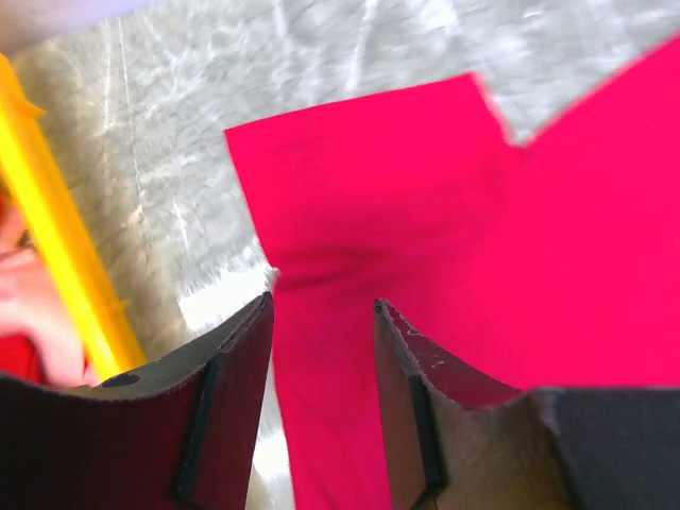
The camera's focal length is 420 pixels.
Guess how far the surface at 434,64 is from the lens. (in mm) No need to be exact.
276 millimeters
Guess how far the surface at 191,232 is from the lens. (in mm) No need to be exact.
261 millimeters
Guess how far the surface at 211,105 is from the lens. (in mm) No need to be exact.
263 millimeters
Guess how far the surface at 41,83 is from the lens. (in mm) No need to be exact.
254 millimeters
Guess how far the surface at 621,46 is from the lens. (in mm) No need to be exact.
288 millimeters
Guess how far the surface at 222,143 is from the lens. (in mm) No need to be exact.
263 millimeters
How far apart are the surface at 621,46 and the surface at 211,105 in real space, point to point in mm? No need to be exact.
284 millimeters
